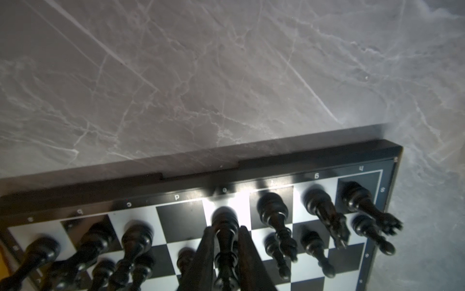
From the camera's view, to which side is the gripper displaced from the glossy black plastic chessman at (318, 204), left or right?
left
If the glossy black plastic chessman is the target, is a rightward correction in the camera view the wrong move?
no
